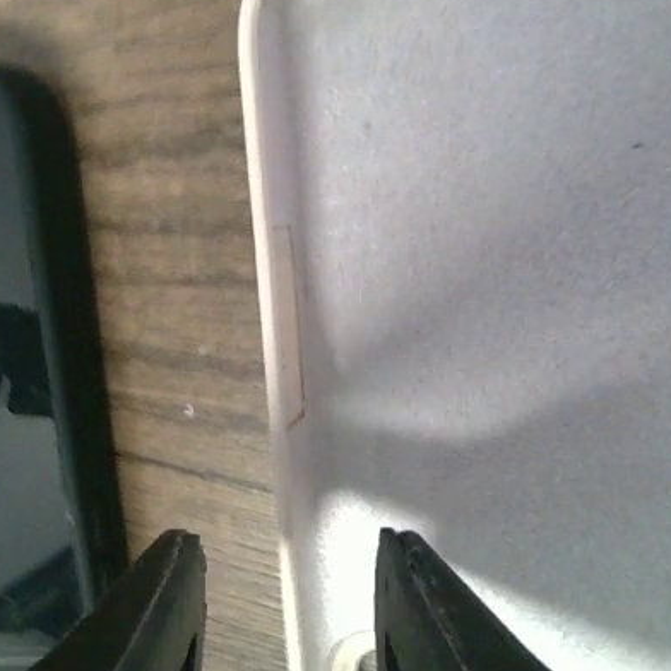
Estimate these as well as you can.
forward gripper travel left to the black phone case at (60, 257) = 4 cm.
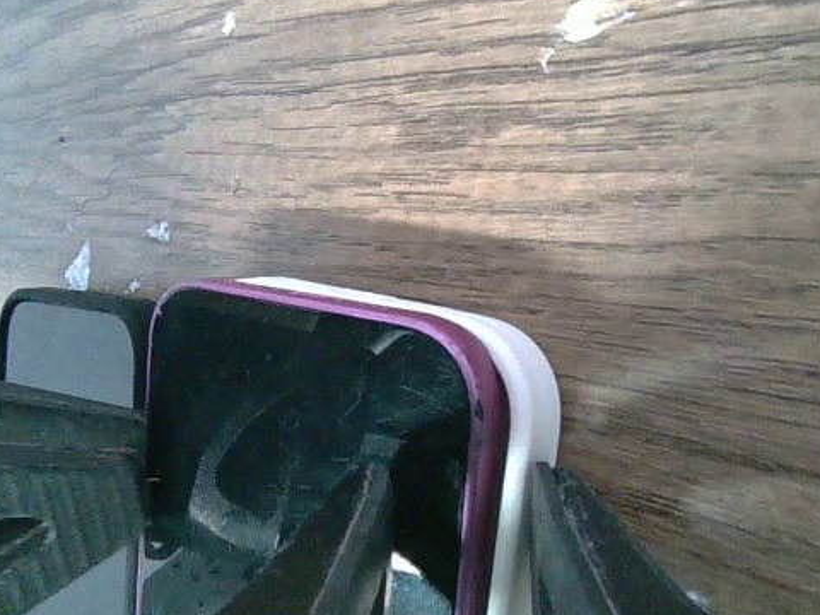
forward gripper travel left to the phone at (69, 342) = 7 cm.
